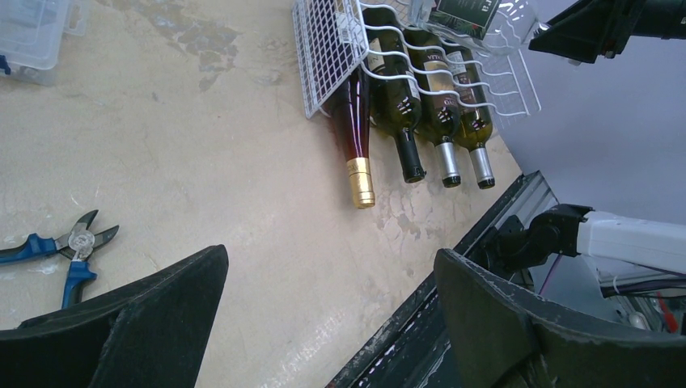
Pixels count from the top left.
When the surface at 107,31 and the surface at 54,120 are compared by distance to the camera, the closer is the surface at 54,120.
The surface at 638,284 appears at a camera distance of 74 cm.
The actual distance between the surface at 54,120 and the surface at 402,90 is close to 41 cm.
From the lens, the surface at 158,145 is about 37 cm away.
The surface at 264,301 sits 37 cm from the camera.
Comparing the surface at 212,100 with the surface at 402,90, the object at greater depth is the surface at 402,90.
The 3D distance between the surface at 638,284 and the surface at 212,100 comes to 90 cm.
